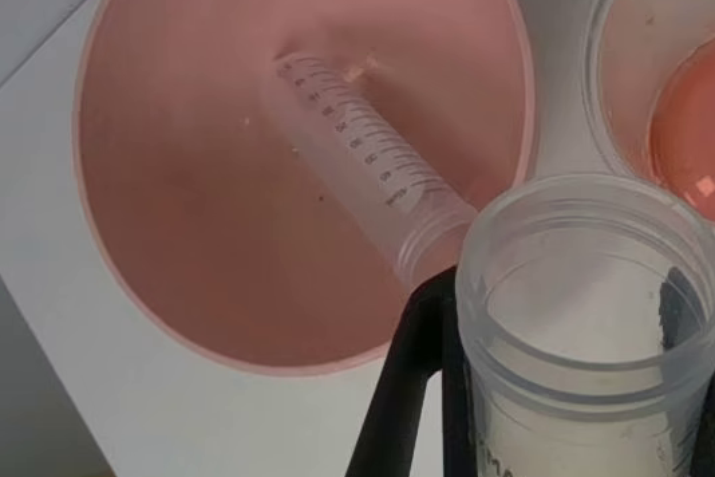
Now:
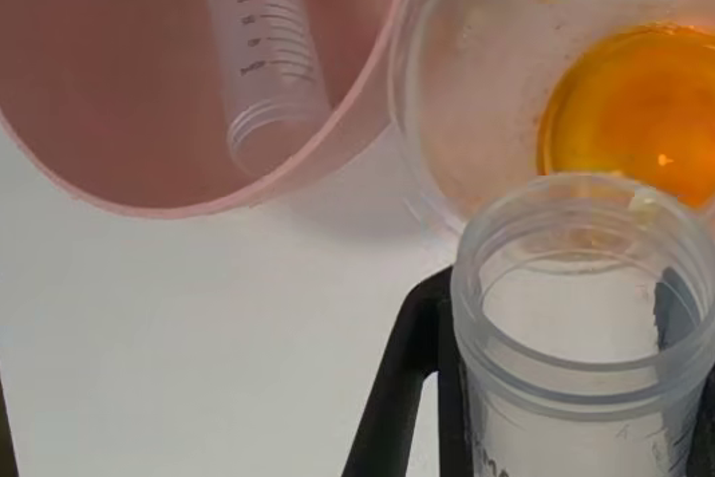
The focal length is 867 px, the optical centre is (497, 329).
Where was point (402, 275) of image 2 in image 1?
hidden
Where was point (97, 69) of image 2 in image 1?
[220, 265]
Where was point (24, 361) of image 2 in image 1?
out of view
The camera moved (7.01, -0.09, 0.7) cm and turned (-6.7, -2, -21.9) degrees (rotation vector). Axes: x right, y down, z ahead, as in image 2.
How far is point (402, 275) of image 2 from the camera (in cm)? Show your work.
Match in image 1: hidden, so can't triangulate
Depth ≈ 30.6 cm
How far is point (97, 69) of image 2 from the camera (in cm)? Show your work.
Match in image 1: (220, 265)
Lens distortion: small
Without the rotation = (220, 265) rotated by (6.7, 2, 21.9) degrees = (310, 70)
Shift in x = 310 − 97 = 213 px
Pixels from centre = 310 − 497 = -187 px
Depth = (focal length × move right − pixels from centre × move ahead) / shift = (867 × 7.01 − (-187) × 0.7) / 213 = (6077.67 − (-130.9)) / 213 = 6208.57 / 213 = 29.1 cm
